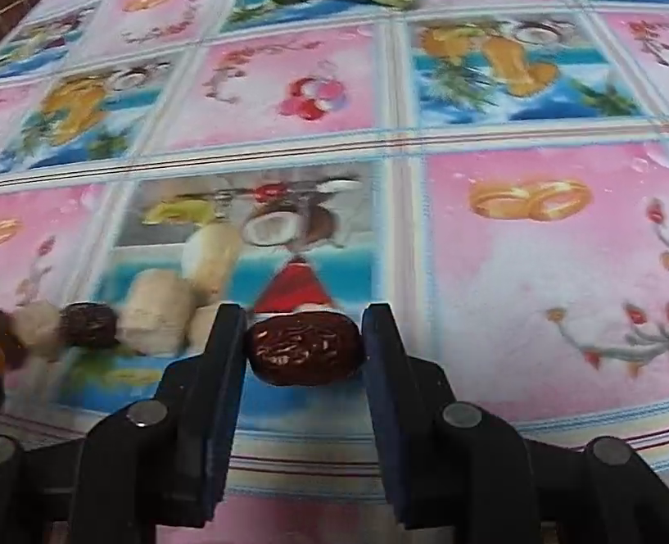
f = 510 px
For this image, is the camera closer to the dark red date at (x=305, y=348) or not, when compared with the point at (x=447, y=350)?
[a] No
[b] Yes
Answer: b
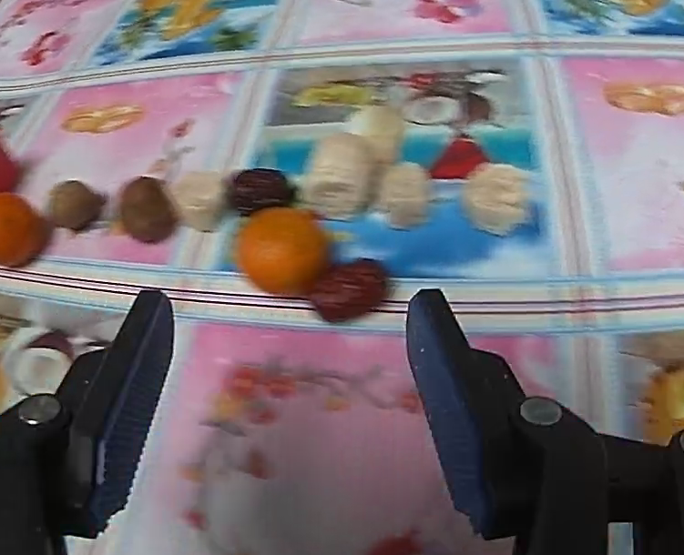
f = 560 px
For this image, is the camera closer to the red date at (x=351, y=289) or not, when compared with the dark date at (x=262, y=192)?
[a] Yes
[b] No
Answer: a
